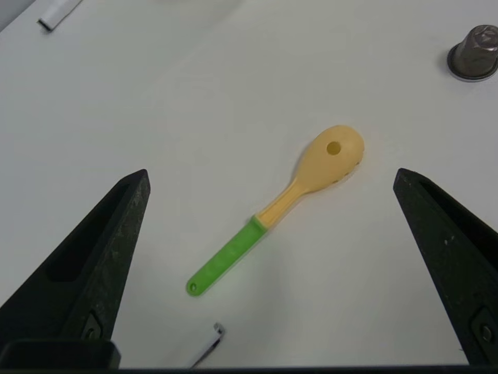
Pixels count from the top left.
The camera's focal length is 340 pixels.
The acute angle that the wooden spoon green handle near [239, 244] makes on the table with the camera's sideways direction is 41 degrees.
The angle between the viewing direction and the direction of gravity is 22 degrees.
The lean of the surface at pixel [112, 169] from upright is 90 degrees.
